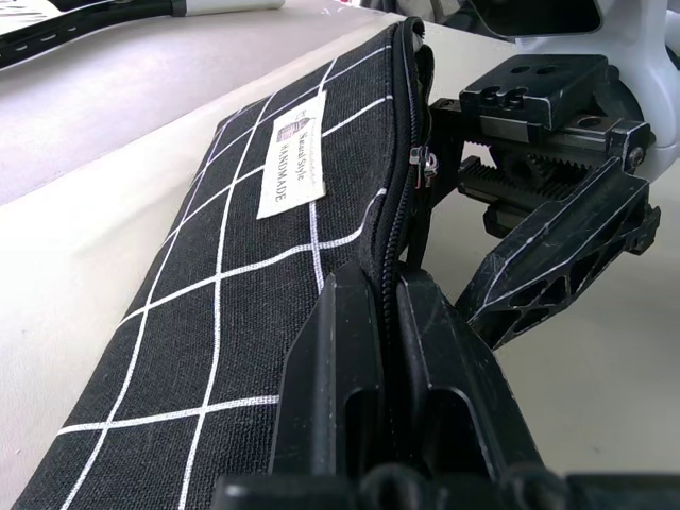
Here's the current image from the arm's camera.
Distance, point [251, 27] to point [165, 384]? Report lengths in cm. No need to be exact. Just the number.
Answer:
41
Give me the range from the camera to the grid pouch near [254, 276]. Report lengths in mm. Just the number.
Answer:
125
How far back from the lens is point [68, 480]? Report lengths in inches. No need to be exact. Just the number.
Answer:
4
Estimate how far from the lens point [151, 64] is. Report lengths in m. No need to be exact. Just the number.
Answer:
0.32
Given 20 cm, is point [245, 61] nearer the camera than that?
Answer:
no
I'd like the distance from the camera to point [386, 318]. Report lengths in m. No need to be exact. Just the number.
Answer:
0.08
